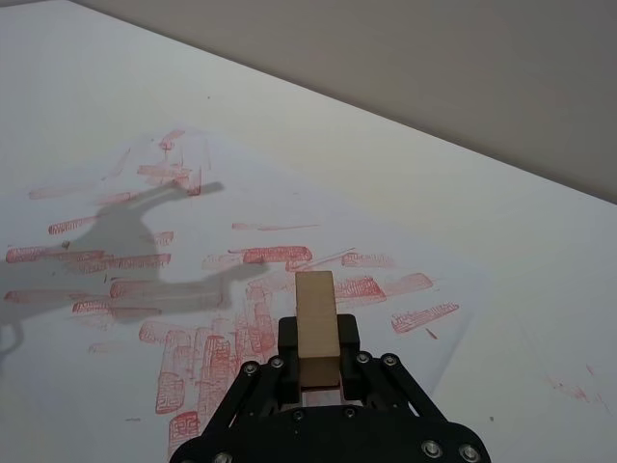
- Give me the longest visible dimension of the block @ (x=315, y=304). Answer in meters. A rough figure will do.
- 0.05 m end to end.
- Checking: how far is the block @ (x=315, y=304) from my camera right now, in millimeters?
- Somewhere near 164 mm.
